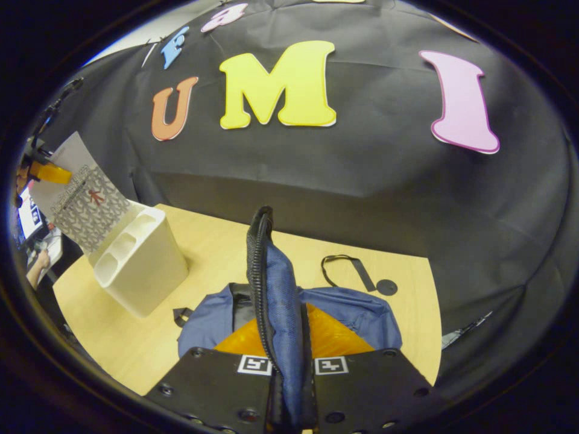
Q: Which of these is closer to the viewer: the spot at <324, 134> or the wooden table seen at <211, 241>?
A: Looks like the spot at <324, 134>.
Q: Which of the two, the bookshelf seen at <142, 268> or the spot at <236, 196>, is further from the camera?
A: It's the spot at <236, 196>.
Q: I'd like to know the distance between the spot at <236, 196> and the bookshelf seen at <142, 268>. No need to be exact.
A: Best guess: 39 cm.
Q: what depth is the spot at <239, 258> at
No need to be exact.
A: The camera is 50 cm from the spot at <239, 258>.
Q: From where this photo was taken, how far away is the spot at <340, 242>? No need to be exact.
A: I'd estimate 55 cm.
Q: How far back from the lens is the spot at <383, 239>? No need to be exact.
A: Roughly 49 cm.
